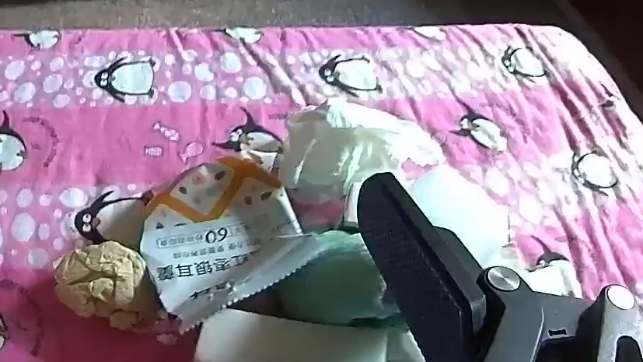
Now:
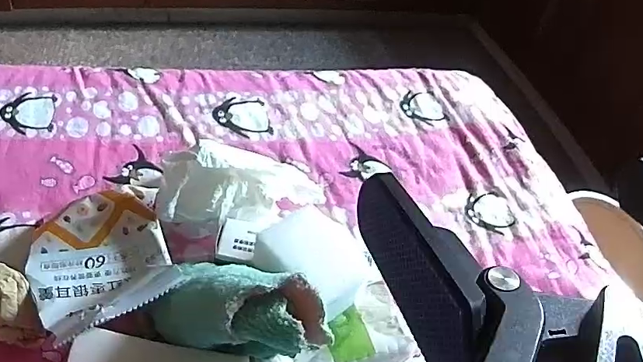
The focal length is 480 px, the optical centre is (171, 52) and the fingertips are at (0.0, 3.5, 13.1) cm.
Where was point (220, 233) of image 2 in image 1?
[346, 198]
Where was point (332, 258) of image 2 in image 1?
[473, 221]
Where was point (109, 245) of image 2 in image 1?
[230, 216]
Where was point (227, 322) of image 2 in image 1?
[379, 295]
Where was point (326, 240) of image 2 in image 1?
[466, 201]
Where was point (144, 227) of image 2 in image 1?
[268, 195]
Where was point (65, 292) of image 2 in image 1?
[187, 270]
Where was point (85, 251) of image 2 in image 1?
[204, 224]
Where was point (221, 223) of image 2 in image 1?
[347, 187]
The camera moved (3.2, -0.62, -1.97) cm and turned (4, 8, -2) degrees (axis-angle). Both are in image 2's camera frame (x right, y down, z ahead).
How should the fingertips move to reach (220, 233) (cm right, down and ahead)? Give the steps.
Same point in image 1: (346, 198)
Lens distortion: too large to triangulate
Depth by eye ~ 27.2 cm
Right of the camera ~ 2.9 cm
Down from the camera ~ 10.9 cm
From the fingertips = (right, down, depth) - fingertips = (2.9, 10.9, 27.2) - (0.0, 3.5, 13.1) = (2.9, 7.4, 14.1) cm
Between the fingers? no
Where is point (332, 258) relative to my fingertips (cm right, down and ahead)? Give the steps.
Same point in image 1: (473, 221)
Lens distortion: too large to triangulate
Depth by eye ~ 22.2 cm
Right of the camera ~ 8.3 cm
Down from the camera ~ 10.7 cm
From the fingertips = (right, down, depth) - fingertips = (8.3, 10.7, 22.2) - (0.0, 3.5, 13.1) = (8.3, 7.2, 9.1) cm
Between the fingers? no
